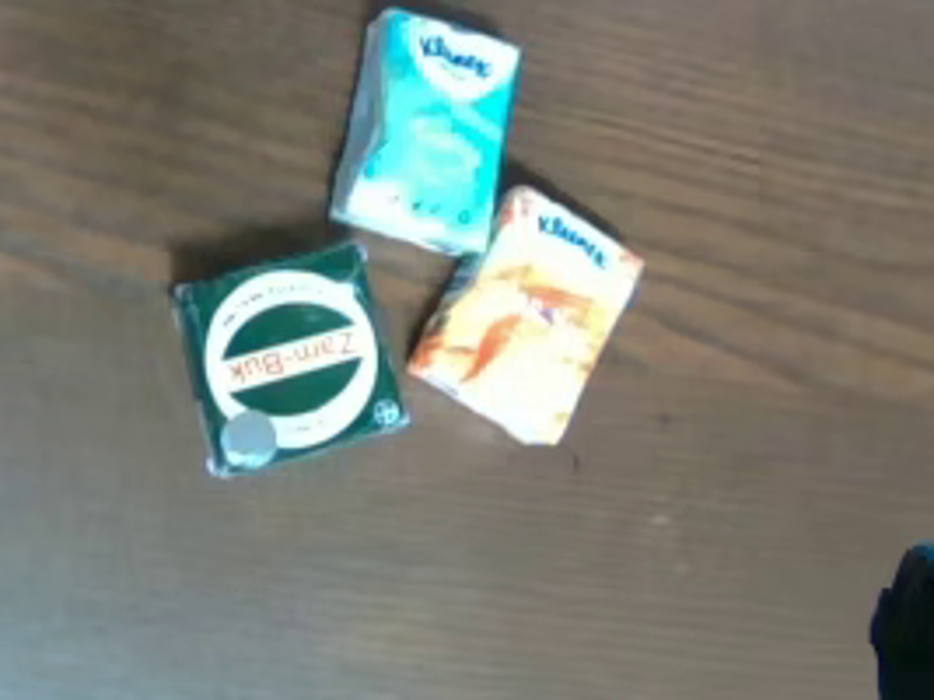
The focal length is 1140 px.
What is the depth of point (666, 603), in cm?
40.0
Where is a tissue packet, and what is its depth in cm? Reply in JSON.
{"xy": [432, 110], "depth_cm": 37.9}
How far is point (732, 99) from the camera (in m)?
0.444
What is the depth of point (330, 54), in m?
0.411
